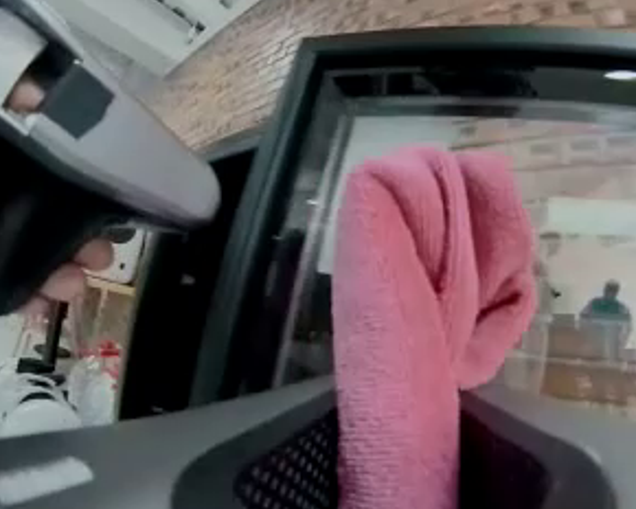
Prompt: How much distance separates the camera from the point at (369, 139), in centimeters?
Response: 19.4 centimeters

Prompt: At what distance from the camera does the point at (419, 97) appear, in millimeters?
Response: 173 millimeters

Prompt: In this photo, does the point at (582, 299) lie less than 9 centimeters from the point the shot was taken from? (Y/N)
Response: N

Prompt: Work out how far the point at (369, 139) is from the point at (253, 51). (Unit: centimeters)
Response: 152.2 centimeters

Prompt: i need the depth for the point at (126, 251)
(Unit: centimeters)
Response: 153.5 centimeters

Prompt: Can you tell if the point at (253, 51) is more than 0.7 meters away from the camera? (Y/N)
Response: Y

